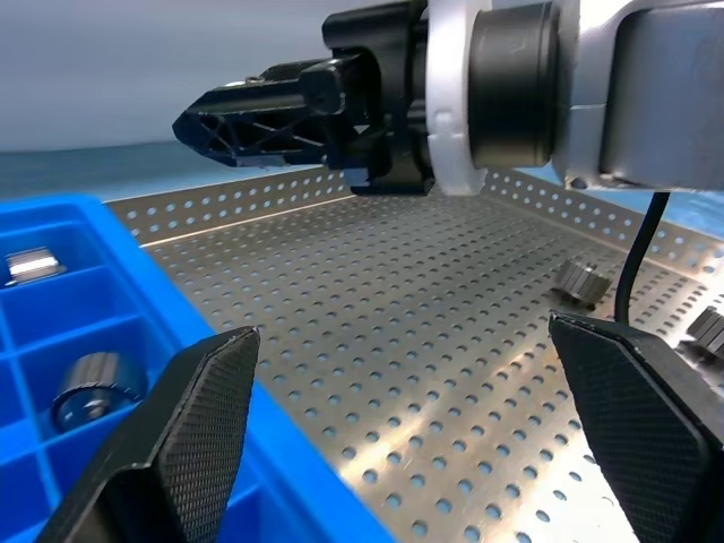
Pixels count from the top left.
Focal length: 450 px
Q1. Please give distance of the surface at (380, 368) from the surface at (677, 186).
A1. 177 mm.

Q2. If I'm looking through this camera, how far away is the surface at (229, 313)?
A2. 280 mm.

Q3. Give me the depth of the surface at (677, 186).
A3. 107 mm.

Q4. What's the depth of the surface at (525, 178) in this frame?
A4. 475 mm.

